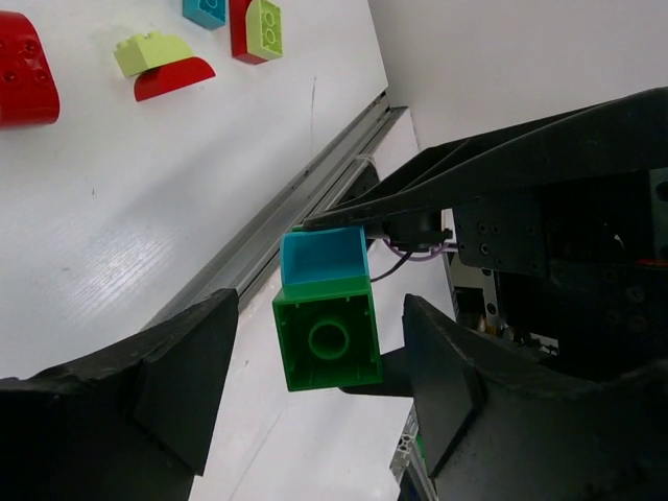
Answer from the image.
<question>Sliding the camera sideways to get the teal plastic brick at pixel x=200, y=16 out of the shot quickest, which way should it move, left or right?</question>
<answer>Right</answer>
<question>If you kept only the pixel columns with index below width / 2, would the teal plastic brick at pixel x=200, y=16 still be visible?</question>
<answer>Yes</answer>
